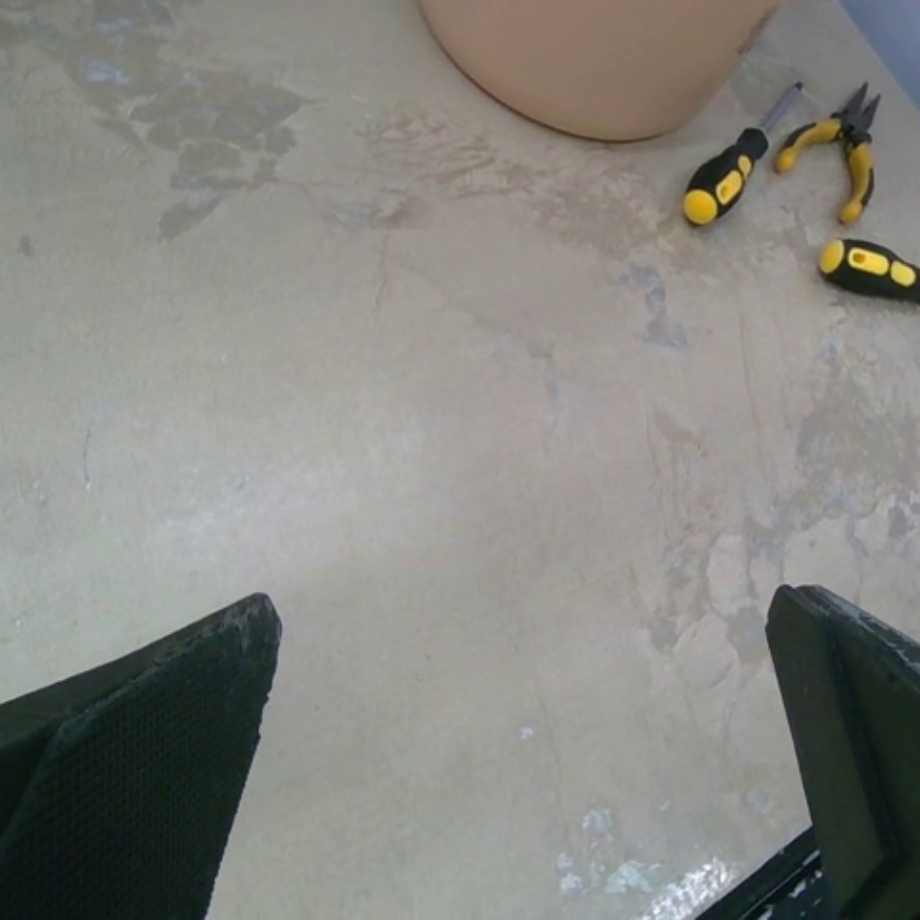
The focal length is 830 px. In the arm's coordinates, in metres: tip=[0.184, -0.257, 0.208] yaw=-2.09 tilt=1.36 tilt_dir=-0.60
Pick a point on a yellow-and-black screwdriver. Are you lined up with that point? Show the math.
Yellow-and-black screwdriver: at (865, 269)
Spot straight below the gripper: (371, 769)
Gap right in the picture: about 0.258 m
Gap up in the picture: about 0.302 m
Picture right, in the arm's axes = (cos(yaw), sin(yaw)) = (cos(-2.09), sin(-2.09)) = (-0.496, -0.868)
Picture up, in the arm's axes = (-sin(yaw), cos(yaw)) = (0.868, -0.496)
Move = gap right * picture right + gap up * picture up = 0.258 * (-0.496, -0.868) + 0.302 * (0.868, -0.496) = (0.134, -0.374) m
Target = tip + move = (0.184, -0.257) + (0.134, -0.374) = (0.318, -0.631) m
Distance to move = sqrt(0.134^2 + (-0.374)^2) = 0.397 m
Lined up (within 0.02 m)? 0.397 >= 0.02, so no
